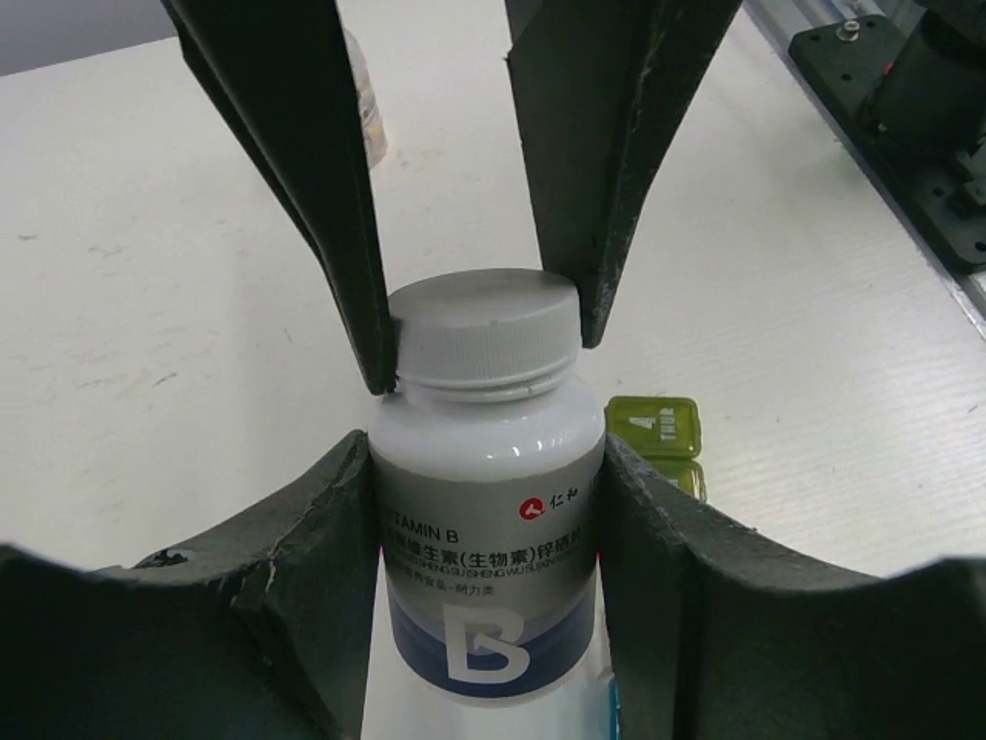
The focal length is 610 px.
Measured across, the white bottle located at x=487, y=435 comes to 0.043 metres.
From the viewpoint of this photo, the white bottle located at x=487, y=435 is 0.108 metres away.
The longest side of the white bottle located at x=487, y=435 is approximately 0.092 metres.
